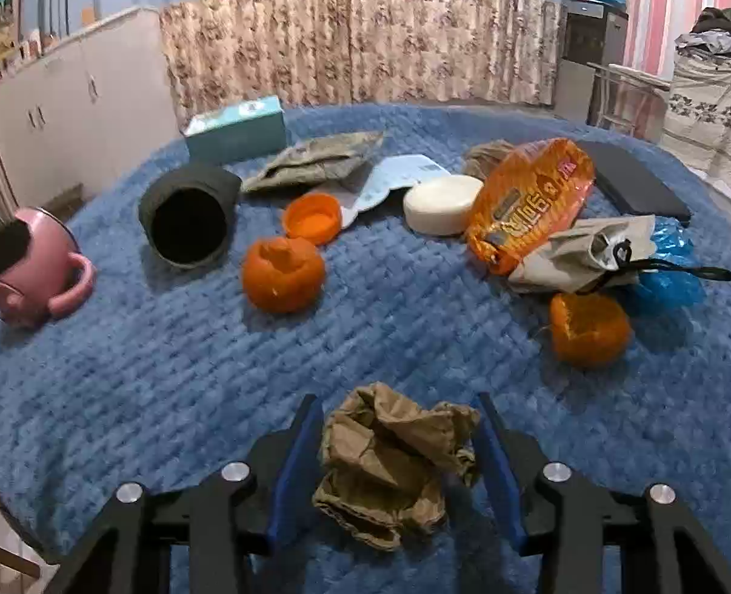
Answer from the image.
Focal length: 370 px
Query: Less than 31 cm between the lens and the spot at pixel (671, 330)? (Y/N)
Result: Y.
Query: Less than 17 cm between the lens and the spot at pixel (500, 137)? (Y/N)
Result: N.
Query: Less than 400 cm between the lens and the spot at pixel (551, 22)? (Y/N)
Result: Y.
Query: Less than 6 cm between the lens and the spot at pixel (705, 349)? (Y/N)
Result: N.
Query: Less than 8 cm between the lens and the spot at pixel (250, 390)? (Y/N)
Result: N.
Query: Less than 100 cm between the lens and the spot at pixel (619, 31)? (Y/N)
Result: N.
